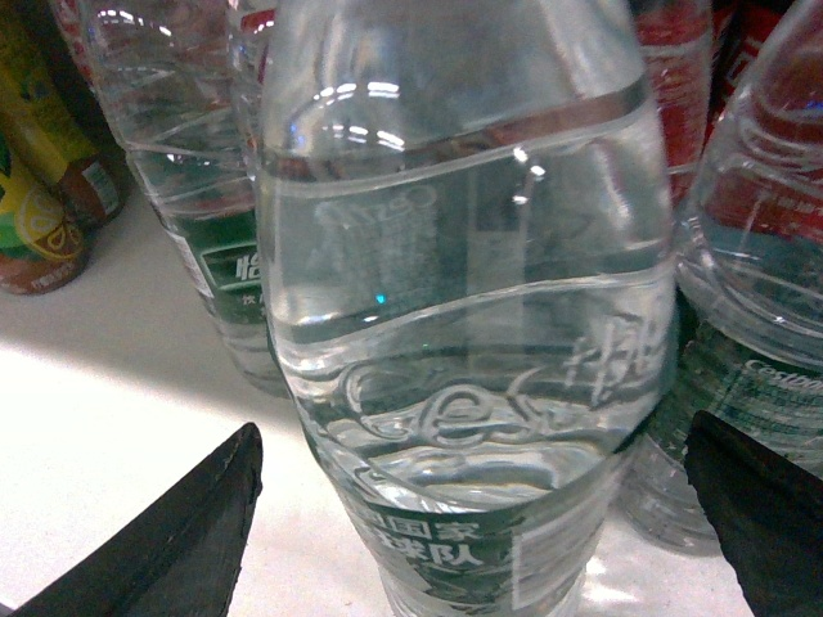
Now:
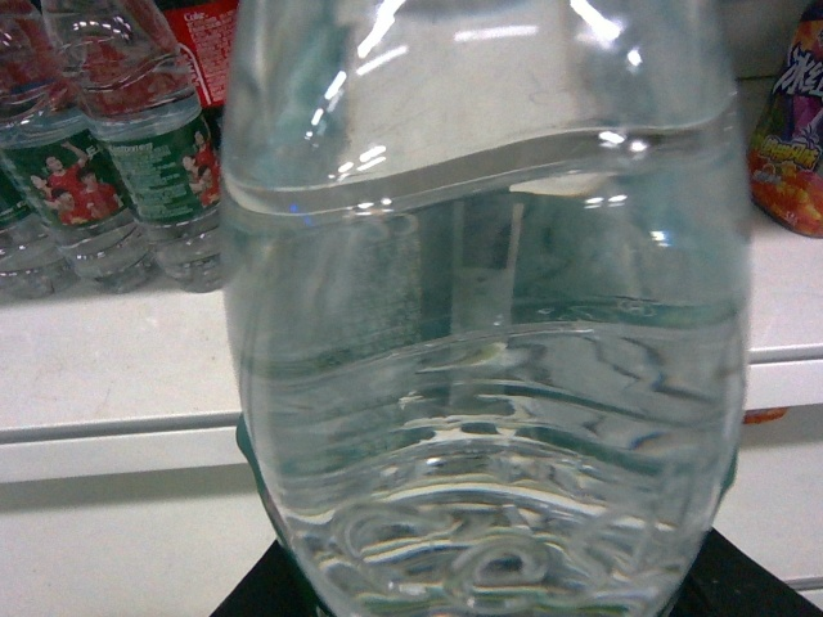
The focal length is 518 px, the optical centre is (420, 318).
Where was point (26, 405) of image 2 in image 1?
out of view
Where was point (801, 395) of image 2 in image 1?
out of view
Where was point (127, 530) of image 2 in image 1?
out of view
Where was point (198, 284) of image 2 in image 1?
[682, 541]
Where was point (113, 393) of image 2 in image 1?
out of view
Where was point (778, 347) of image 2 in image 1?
out of view
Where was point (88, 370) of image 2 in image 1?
out of view
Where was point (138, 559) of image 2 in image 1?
out of view
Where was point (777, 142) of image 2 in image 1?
out of view
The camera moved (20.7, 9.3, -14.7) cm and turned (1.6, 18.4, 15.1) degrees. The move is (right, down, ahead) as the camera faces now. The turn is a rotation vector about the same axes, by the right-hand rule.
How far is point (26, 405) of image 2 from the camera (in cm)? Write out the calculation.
Match in image 1: out of view, so can't triangulate
Depth ≈ 30.4 cm
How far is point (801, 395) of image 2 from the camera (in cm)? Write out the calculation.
Match in image 1: out of view, so can't triangulate
Depth ≈ 29.3 cm
